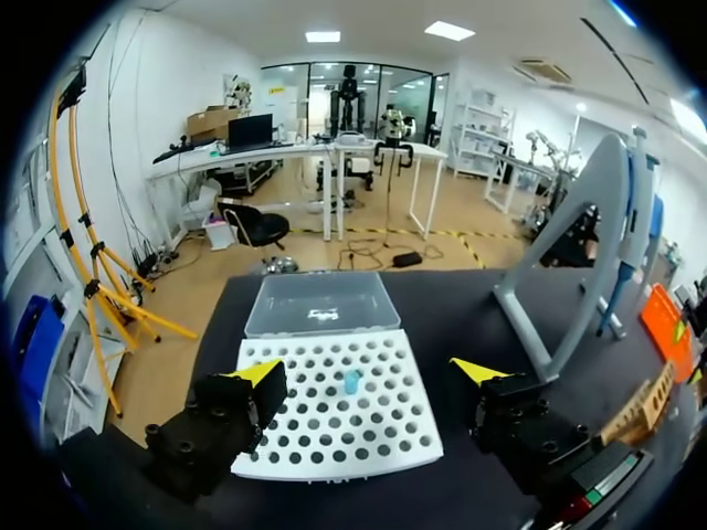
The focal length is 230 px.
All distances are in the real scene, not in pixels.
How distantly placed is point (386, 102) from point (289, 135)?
419.5 centimetres

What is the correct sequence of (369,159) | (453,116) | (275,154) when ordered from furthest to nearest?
(453,116)
(369,159)
(275,154)

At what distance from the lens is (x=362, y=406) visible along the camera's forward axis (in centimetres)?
13.3

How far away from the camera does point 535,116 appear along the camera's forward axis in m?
3.124

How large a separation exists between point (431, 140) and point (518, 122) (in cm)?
219.0

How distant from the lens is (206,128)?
1.756 m

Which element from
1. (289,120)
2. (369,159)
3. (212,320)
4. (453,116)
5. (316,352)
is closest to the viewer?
(316,352)

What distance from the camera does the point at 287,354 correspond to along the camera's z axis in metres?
0.154

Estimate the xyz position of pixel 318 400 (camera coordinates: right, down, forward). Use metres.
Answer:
(-0.029, 0.078, 0.131)

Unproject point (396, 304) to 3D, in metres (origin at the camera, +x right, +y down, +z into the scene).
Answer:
(0.039, 0.035, 0.292)

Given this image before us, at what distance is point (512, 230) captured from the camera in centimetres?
230.9

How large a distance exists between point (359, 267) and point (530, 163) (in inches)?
117.91

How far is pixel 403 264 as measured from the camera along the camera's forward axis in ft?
5.295

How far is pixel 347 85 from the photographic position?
6.703 feet

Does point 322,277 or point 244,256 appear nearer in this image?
point 322,277

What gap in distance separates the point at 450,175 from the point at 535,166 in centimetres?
168.6

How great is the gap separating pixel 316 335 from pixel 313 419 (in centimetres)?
6.8

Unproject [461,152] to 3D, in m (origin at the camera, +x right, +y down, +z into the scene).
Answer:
(1.782, -2.299, 3.674)

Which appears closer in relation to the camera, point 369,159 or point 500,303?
point 500,303

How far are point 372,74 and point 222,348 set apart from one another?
19.184 feet

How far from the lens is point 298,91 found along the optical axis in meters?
3.873

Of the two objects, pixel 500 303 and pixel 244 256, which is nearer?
pixel 500 303

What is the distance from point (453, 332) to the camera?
26.2 centimetres
